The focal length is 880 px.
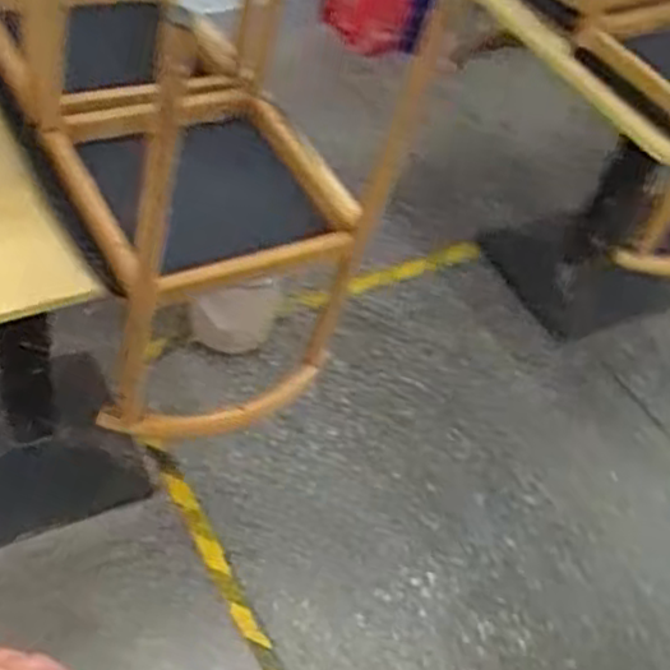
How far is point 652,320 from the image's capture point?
2.525 meters

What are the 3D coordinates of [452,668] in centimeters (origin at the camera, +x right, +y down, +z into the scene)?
(21.0, 59.7, 157.9)

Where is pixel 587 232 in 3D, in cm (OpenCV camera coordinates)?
(61.4, -24.7, 221.7)

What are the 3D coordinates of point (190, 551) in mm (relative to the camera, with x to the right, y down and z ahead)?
(-264, 398, 1593)

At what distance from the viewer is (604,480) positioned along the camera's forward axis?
1.893 metres

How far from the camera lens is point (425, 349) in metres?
2.052

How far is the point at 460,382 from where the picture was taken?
2.003 m

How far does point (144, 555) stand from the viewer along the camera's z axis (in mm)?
1572

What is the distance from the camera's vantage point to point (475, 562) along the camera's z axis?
5.621 feet

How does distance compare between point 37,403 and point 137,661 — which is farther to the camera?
point 37,403

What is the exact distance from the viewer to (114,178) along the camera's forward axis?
109.8 cm

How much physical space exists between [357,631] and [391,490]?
0.306m

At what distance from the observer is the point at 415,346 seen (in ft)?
6.669

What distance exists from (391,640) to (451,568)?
190mm

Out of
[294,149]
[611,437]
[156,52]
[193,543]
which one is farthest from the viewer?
[611,437]

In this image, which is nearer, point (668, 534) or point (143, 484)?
point (143, 484)

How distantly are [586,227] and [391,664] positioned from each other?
3.914 ft

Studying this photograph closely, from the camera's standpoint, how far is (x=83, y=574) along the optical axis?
1.532 meters

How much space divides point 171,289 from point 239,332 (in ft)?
2.569

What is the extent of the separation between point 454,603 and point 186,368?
70.0 cm

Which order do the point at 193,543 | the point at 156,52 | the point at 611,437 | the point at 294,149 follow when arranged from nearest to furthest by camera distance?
1. the point at 294,149
2. the point at 156,52
3. the point at 193,543
4. the point at 611,437

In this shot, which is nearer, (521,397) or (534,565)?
(534,565)

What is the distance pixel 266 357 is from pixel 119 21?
0.773 meters
